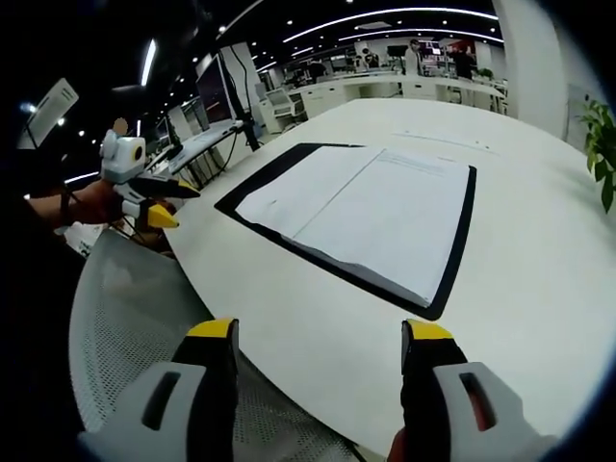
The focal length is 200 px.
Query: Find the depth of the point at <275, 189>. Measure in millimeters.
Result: Looks like 394 millimeters.
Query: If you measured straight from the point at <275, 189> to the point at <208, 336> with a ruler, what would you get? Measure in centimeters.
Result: I'd say 34.6 centimeters.
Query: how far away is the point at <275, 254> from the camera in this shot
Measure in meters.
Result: It's 0.273 meters away.
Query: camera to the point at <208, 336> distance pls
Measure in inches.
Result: Looks like 3.2 inches.
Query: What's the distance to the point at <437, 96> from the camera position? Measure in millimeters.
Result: Looks like 1534 millimeters.
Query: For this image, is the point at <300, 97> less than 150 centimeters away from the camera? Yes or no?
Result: No
